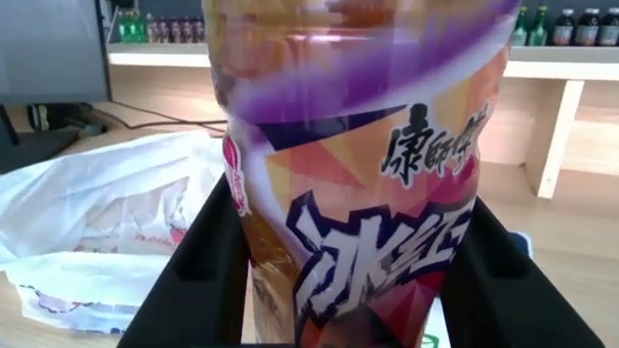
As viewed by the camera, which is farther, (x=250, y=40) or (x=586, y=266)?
(x=586, y=266)

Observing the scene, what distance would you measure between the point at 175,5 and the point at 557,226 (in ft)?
7.585

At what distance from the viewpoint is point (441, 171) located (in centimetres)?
7.2

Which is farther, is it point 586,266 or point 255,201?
point 586,266

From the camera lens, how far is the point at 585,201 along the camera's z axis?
472mm

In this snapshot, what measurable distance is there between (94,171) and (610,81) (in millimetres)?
662

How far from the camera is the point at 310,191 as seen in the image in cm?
7.1

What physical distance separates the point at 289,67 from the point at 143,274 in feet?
1.039

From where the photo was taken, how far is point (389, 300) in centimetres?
8.5

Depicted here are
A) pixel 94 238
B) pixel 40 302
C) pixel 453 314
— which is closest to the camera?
pixel 453 314

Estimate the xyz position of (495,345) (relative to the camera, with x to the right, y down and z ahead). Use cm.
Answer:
(3.4, 3.1, 6.9)

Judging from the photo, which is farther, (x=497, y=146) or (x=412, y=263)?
(x=497, y=146)

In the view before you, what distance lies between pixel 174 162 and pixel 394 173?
488 mm

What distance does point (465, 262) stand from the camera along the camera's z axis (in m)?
0.085

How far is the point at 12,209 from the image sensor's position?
416mm

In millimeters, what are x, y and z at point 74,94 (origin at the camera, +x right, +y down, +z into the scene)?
(-397, -134, 642)

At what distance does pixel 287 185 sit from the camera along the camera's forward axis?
0.072 m

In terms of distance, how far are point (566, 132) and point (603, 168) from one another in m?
0.111

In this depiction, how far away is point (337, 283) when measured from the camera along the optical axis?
8.1 cm

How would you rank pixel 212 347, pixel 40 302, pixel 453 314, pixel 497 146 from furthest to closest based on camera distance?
pixel 497 146
pixel 40 302
pixel 453 314
pixel 212 347

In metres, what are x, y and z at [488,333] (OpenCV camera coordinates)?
(0.034, 0.030, 0.072)

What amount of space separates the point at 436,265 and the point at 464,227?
0.011 m

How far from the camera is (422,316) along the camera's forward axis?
0.094 meters
